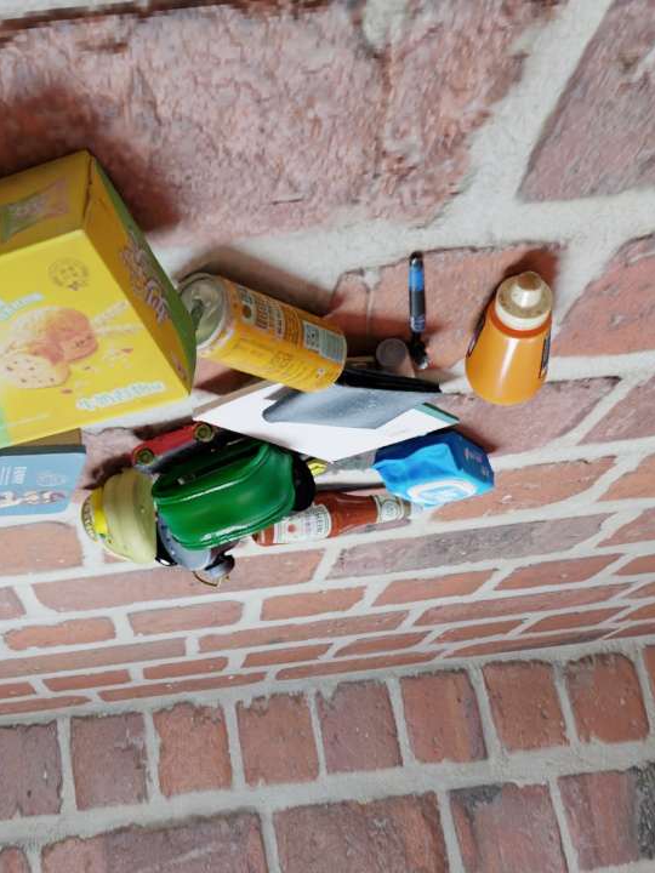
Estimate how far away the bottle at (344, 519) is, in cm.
131.2
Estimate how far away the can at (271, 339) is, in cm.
81.8
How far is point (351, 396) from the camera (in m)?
0.92
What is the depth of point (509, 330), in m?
0.84
